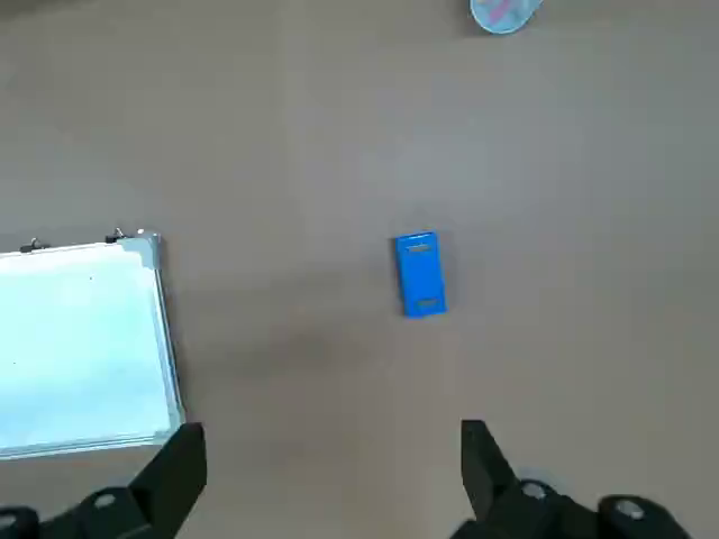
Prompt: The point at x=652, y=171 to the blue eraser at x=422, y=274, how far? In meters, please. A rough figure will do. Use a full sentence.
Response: From the point at x=652, y=171 to the blue eraser at x=422, y=274 it is 0.34m.

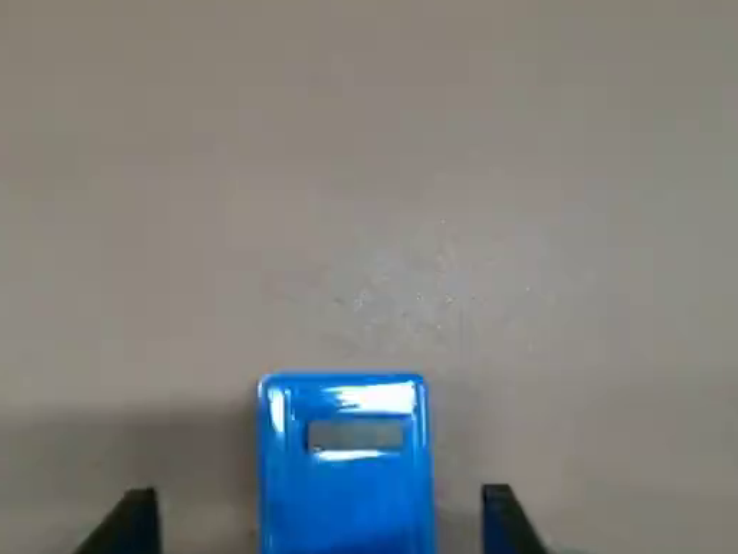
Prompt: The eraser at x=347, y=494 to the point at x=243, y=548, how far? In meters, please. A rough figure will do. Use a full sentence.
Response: From the eraser at x=347, y=494 to the point at x=243, y=548 it is 0.05m.

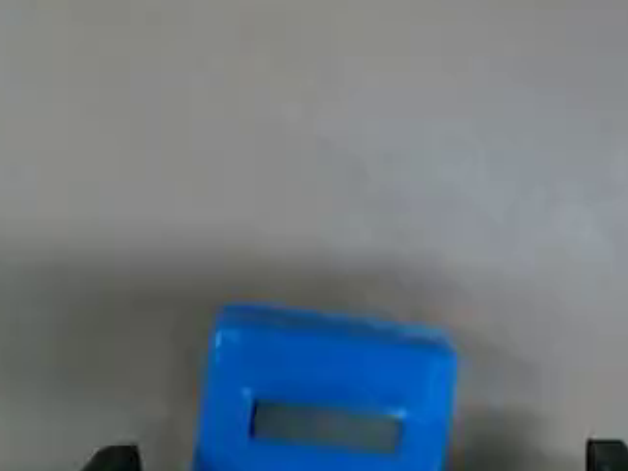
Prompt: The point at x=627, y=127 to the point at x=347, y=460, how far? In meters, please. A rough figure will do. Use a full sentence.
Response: From the point at x=627, y=127 to the point at x=347, y=460 it is 0.10m.

